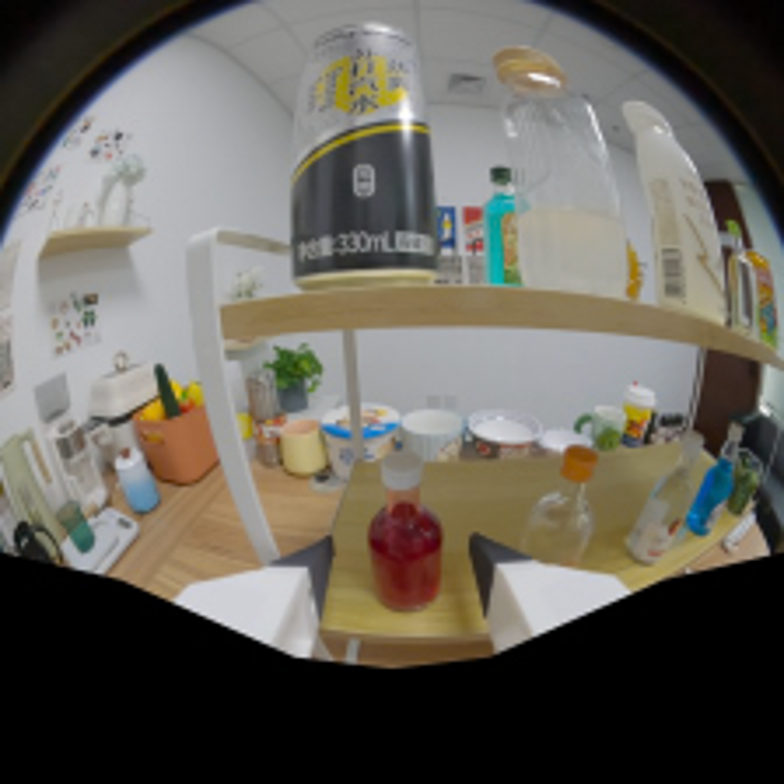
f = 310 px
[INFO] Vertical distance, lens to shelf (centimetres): 16.7
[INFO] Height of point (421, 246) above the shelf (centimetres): 18.3
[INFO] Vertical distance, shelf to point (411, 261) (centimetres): 17.7
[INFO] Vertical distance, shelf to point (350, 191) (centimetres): 20.0
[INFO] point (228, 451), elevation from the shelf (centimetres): 12.1
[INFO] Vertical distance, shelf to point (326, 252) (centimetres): 18.1
